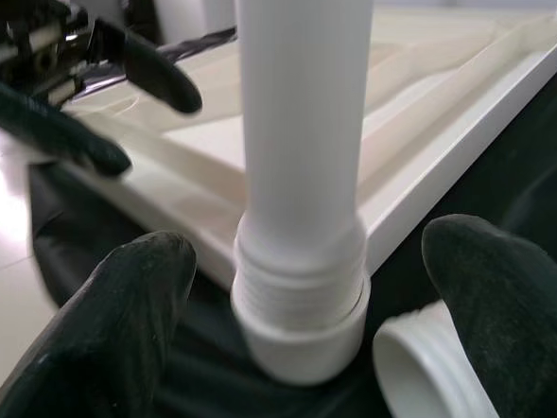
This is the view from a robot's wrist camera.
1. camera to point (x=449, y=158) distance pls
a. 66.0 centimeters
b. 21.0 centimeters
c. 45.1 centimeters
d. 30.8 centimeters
b. 21.0 centimeters
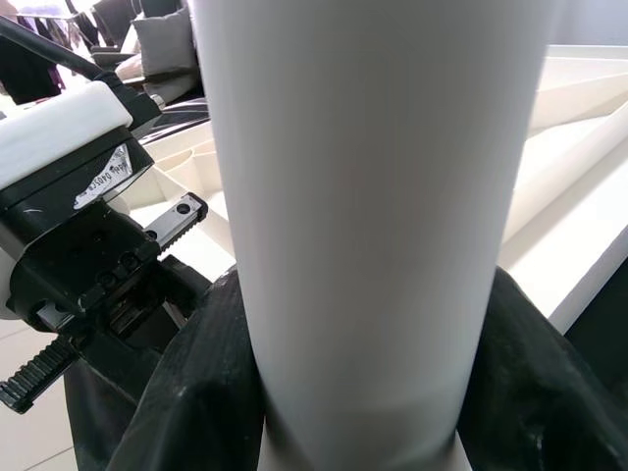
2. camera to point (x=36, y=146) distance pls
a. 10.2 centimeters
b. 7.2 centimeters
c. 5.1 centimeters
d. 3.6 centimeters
a. 10.2 centimeters
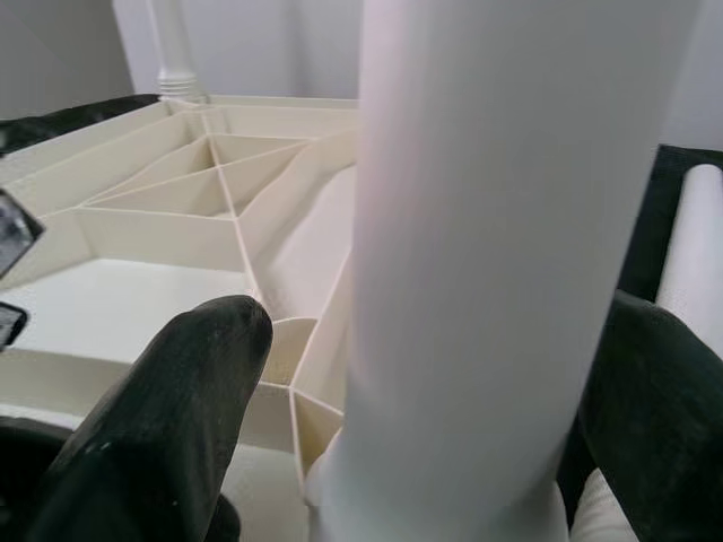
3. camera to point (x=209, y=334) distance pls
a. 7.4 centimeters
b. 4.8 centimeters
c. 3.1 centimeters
a. 7.4 centimeters
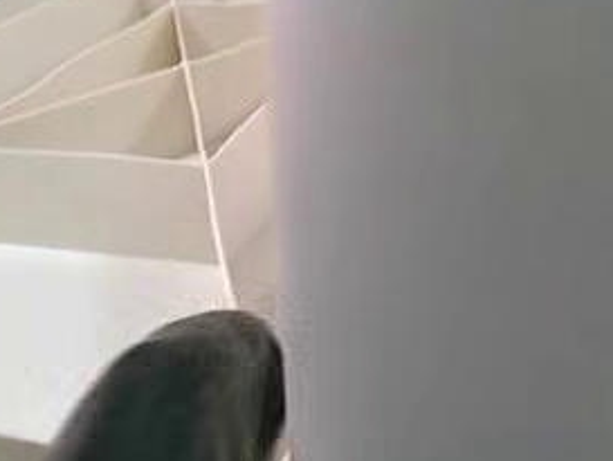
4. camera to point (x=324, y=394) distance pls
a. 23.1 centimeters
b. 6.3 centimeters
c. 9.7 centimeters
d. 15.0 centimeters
b. 6.3 centimeters
